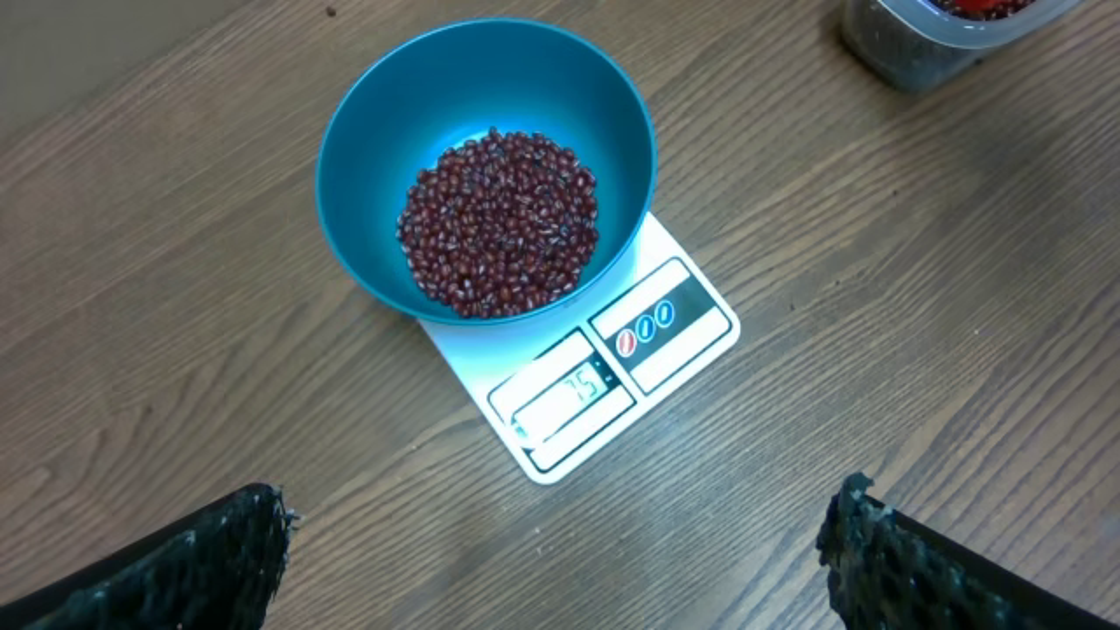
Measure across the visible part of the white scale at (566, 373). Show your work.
Real size: about 15.2 cm
Edges: (480, 408), (688, 257)
Size in pixels = sqrt((688 - 480)^2 + (408 - 257)^2) = 257 px
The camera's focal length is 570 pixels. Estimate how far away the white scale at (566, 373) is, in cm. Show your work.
Distance from the camera = focal length * real size / size in pixels = 570 * 15.2 / 257 = 33.7 cm
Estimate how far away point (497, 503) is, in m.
0.33
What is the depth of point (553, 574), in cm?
31.7
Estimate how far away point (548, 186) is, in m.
0.33
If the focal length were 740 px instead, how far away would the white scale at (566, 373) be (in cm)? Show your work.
Distance from the camera = focal length * real size / size in pixels = 740 * 15.2 / 257 = 43.8 cm
